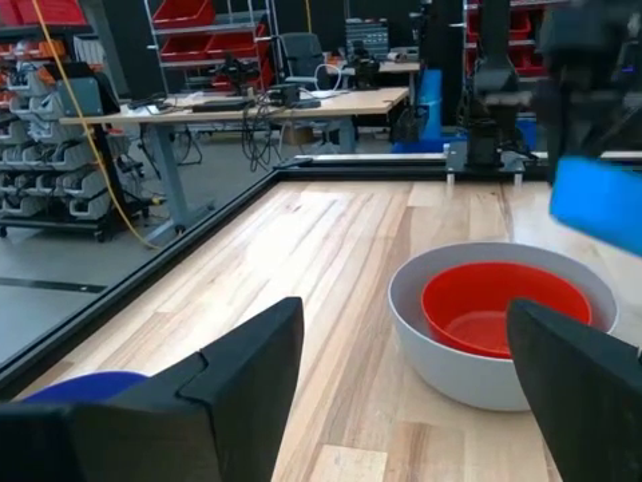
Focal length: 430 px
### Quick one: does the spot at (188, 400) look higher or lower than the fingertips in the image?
Lower

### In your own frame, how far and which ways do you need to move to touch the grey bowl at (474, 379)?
Right 0.054 meters; down 0.113 meters; forward 0.126 meters

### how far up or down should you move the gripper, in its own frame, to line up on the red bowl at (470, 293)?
Down 0.113 meters

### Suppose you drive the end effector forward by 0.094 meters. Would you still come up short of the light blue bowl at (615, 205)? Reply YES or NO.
YES

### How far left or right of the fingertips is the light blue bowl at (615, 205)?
Right 0.154 meters

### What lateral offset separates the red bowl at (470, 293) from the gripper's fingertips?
Right 0.077 meters

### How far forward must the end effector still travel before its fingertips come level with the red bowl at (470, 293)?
0.243 meters

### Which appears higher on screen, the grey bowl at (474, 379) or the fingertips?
The fingertips

